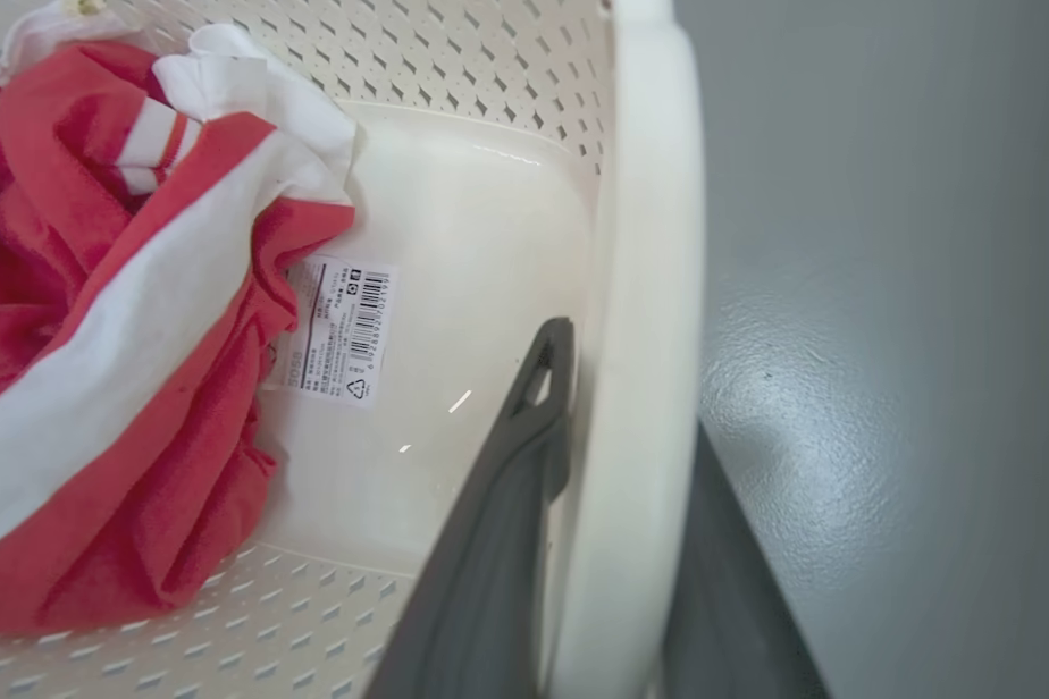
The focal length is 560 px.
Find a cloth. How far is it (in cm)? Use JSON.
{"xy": [81, 232], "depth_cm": 15.2}
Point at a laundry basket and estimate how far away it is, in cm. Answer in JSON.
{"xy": [475, 22], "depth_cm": 16.6}
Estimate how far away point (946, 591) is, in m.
0.21
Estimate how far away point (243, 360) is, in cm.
19.6
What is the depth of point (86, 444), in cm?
15.1
